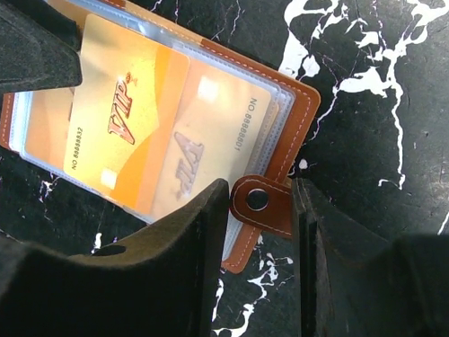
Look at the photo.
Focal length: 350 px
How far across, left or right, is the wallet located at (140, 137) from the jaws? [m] left by 0.056 meters
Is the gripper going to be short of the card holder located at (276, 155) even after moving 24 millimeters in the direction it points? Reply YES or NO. NO
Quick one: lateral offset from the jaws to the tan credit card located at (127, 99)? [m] left by 0.061 meters
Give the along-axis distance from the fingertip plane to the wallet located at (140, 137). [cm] about 2.8 centimeters
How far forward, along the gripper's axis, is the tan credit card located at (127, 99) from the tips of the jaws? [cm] about 3.9 centimeters
